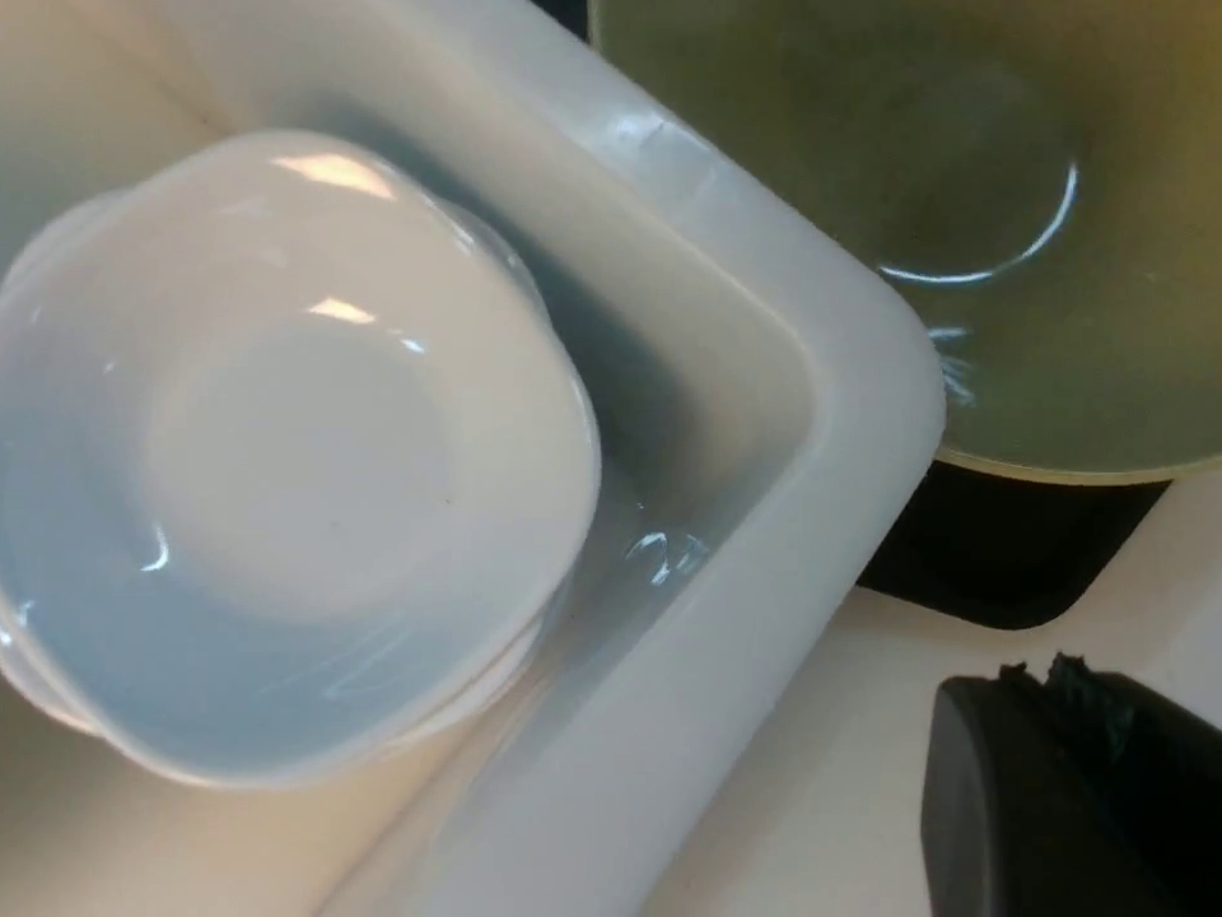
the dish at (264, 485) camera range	26 centimeters.
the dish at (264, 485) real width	13 centimeters.
